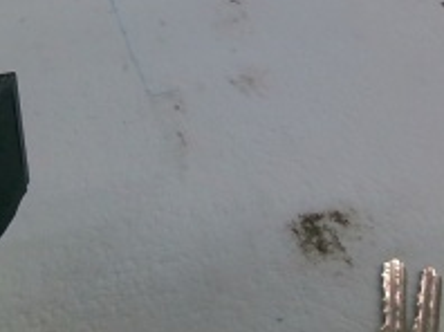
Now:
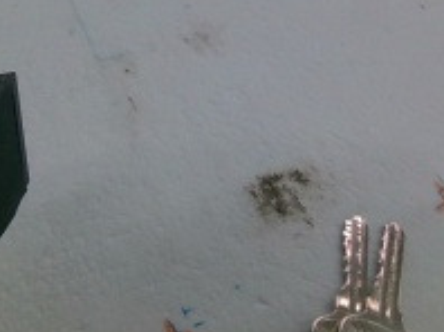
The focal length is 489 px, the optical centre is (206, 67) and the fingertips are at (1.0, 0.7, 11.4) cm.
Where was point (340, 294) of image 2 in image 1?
out of view
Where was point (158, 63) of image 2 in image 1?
[205, 102]
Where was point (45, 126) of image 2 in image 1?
[100, 155]
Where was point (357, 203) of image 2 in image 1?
[395, 246]
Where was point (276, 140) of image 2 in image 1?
[317, 181]
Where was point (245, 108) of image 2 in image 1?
[288, 149]
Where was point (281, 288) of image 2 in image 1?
[322, 324]
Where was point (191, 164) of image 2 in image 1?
[236, 199]
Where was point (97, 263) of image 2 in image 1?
[147, 287]
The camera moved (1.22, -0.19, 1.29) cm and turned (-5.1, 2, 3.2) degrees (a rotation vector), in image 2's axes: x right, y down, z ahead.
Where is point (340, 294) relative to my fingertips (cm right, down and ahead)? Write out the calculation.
In image 1: out of view, so can't triangulate
Depth by eye ≈ 14.3 cm
Right of the camera = (x - centre x) × depth / focal length = (340 - 206) × 14.3 / 489 = 3.9 cm
Down from the camera = (y - centre y) × depth / focal length = (294 - 67) × 14.3 / 489 = 6.6 cm
From the fingertips = (right, down, depth) - fingertips = (3.9, 6.6, 14.3) - (1.0, 0.7, 11.4) = (2.9, 5.9, 2.9) cm
Would closing now pinch that exact spot? no
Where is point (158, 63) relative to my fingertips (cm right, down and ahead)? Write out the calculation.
In image 1: (205, 102)
Lens distortion: small
Corrected for the turn = (205, 102) rotated by (5.1, -2, -3.2) degrees = (189, 59)
Parallax in x = 189 - 158 = 31 px
Pixels from centre = 189 - 206 = -17 px
Depth = (focal length × move right - pixels from centre × move ahead) / parallax = (489 × 1.22 - (-17) × 1.29) / 31 = (596.58 - (-21.93)) / 31 = 618.51 / 31 = 20.0 cm
Right of the camera = (x - centre x) × depth / focal length = (158 - 206) × 20.0 / 489 = -2.0 cm
Down from the camera = (y - centre y) × depth / focal length = (63 - 67) × 20.0 / 489 = -0.2 cm
From the fingertips = (right, down, depth) - fingertips = (-2.0, -0.2, 20.0) - (1.0, 0.7, 11.4) = (-3.0, -0.9, 8.6) cm
Would closing now pinch that exact spot? no
